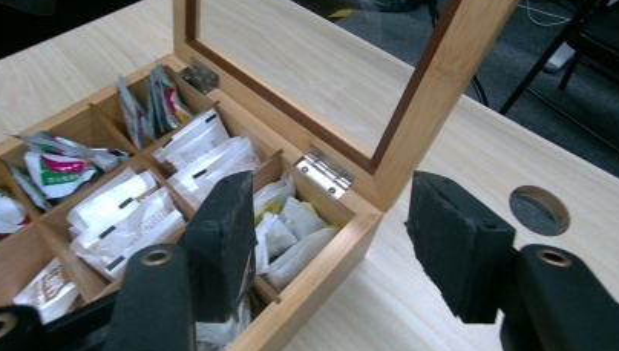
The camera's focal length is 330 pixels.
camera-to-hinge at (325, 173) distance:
22.0cm
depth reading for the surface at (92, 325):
6.0cm
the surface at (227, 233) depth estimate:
7.2cm
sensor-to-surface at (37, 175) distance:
22.8cm
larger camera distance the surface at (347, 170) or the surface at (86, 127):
the surface at (86, 127)
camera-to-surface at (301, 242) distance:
20.5cm
